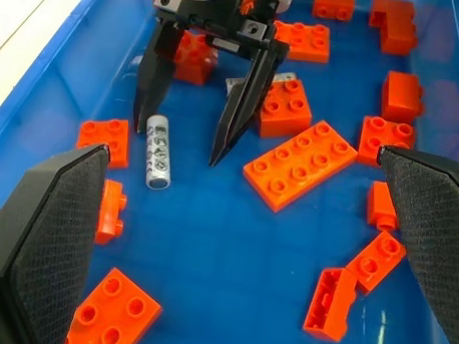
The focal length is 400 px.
### Wiping the photo from its right edge toward its left edge, which gets reached sooner, the white cylindrical battery at (158, 151) or the orange brick at (312, 156)?
The orange brick

### If this photo were printed on thin paper and held up to a light, would the orange brick at (312, 156) look to the left or right of the white cylindrical battery at (158, 151) when seen from the back?
Left

